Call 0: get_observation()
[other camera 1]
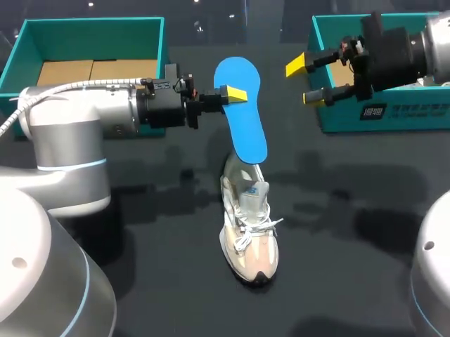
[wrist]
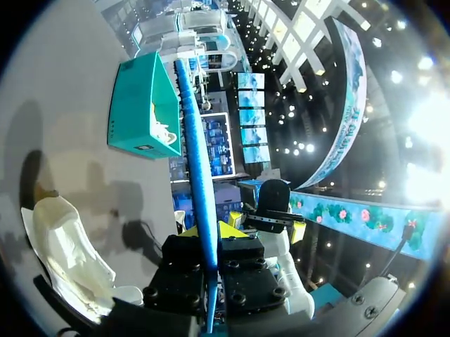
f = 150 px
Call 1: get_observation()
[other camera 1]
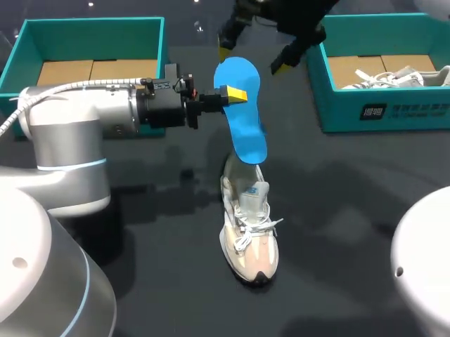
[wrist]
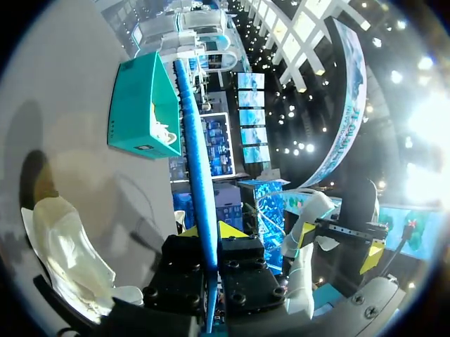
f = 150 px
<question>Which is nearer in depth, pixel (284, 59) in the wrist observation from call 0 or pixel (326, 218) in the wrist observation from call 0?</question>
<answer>Pixel (326, 218) in the wrist observation from call 0, by the look of it.</answer>
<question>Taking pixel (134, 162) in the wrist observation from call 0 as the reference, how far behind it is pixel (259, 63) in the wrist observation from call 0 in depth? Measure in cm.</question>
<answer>550 centimetres.</answer>
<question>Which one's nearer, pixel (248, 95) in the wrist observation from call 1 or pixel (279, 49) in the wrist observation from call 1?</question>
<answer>Pixel (279, 49) in the wrist observation from call 1 is closest.</answer>
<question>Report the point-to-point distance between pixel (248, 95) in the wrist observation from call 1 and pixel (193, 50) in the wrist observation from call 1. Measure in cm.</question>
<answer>Roughly 320 centimetres in a straight line.</answer>
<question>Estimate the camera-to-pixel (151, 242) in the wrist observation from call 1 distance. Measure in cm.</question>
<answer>The depth is 50 centimetres.</answer>
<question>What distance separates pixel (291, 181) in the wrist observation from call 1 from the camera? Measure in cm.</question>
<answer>Approximately 570 centimetres.</answer>
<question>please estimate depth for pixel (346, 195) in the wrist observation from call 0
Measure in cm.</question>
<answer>The camera is 316 centimetres from pixel (346, 195) in the wrist observation from call 0.</answer>
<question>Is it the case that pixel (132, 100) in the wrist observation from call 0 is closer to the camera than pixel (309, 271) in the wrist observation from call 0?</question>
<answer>yep</answer>
